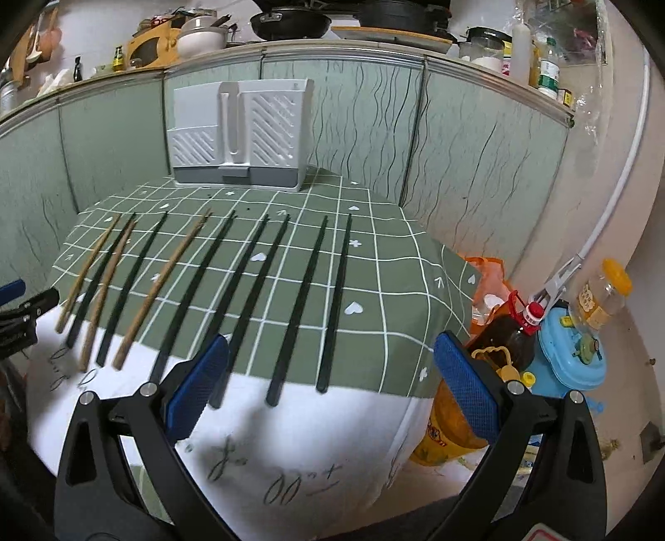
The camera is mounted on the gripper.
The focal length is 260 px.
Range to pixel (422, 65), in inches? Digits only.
17.8
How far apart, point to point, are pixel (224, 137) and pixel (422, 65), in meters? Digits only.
0.500
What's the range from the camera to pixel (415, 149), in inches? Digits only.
22.9
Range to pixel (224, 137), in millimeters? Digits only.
344
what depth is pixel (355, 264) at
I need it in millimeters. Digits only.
262
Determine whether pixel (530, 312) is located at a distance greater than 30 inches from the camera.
No
